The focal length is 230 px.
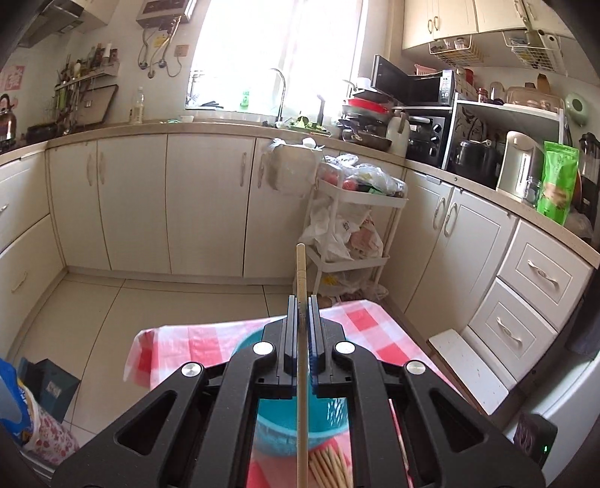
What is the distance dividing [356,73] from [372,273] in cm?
134.5

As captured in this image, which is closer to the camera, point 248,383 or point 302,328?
point 248,383

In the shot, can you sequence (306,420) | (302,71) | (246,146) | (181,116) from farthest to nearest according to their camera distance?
1. (302,71)
2. (181,116)
3. (246,146)
4. (306,420)

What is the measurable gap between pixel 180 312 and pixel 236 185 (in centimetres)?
61.9

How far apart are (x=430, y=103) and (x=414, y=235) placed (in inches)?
32.77

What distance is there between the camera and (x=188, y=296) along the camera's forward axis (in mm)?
1017

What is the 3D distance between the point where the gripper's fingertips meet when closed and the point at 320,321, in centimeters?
3.5

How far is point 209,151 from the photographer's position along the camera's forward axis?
82.2cm

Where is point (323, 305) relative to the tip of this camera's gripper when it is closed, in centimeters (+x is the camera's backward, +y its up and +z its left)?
(-84.8, -23.2, -10.9)

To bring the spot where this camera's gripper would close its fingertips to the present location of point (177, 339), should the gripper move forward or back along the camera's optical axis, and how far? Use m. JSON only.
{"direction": "forward", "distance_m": 0.210}

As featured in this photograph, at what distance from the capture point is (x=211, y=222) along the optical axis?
96.4 centimetres

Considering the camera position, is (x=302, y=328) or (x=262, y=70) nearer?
(x=302, y=328)

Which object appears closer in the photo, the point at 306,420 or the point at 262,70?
the point at 306,420

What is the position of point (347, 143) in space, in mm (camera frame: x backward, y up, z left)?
(-932, 439, -215)

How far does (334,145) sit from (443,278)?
733 mm

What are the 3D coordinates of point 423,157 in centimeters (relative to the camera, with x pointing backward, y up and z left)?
(-108.7, 48.2, -70.0)

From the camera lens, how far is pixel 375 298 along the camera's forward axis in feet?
3.485

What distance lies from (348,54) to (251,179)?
1.286 meters

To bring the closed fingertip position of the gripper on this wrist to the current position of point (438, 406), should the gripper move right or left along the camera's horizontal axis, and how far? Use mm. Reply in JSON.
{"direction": "right", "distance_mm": 46}

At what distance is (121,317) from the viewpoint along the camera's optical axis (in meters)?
0.773

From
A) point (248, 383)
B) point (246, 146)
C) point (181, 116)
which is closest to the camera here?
point (248, 383)

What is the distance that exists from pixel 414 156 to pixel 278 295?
1102 mm

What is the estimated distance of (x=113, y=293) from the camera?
871 mm

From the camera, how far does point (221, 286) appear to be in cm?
113.8

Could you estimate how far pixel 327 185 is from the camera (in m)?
0.797

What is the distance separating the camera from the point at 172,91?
1.028 m

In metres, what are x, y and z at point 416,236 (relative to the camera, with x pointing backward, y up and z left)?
(-0.984, 0.036, -0.555)
